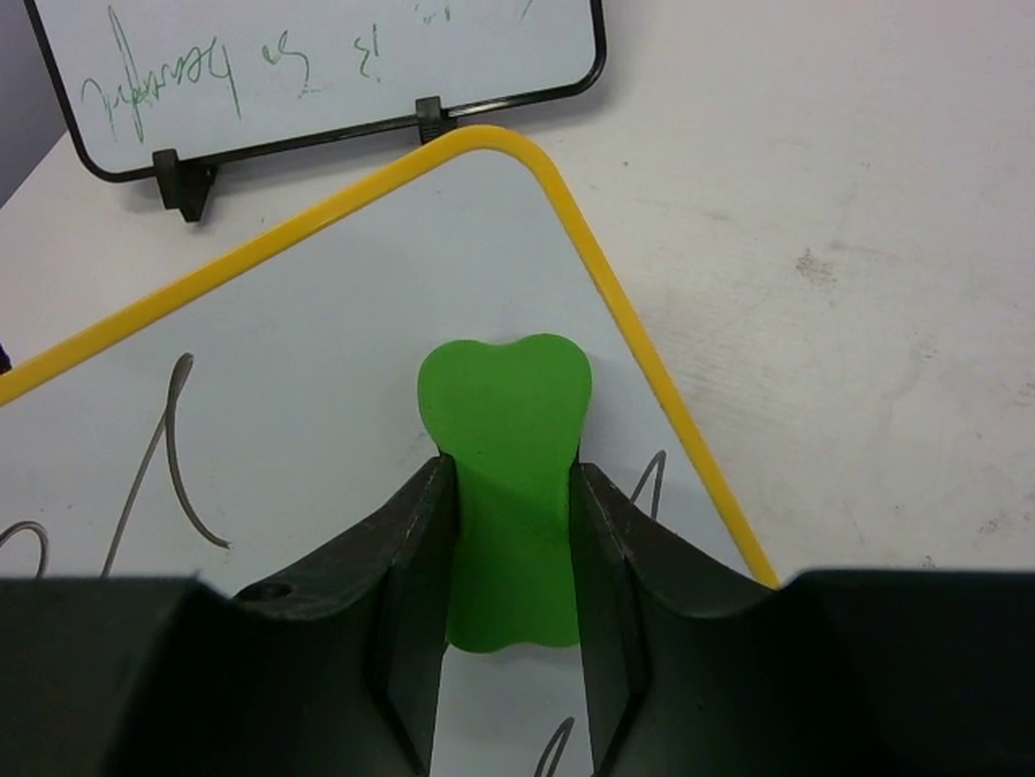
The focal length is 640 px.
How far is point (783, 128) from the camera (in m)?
0.319
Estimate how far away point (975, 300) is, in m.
0.263
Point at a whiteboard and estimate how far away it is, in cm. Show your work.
Pixel: (196, 80)
Opposite edges: (59, 89), (581, 89)
Size in the image = 581 − 59 = 522 px
Actual size ≈ 28.5 cm
Distance = focal length × actual size ÷ size in the image = 640 × 28.5 ÷ 522 = 34.9 cm
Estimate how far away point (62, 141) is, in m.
0.427
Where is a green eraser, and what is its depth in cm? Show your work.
Pixel: (505, 408)
Opposite edges: (502, 346), (521, 641)
Size in the image = √((521 − 502)² + (641 − 346)²) = 296 px
Actual size ≈ 6.6 cm
Distance = focal length × actual size ÷ size in the image = 640 × 6.6 ÷ 296 = 14.3 cm
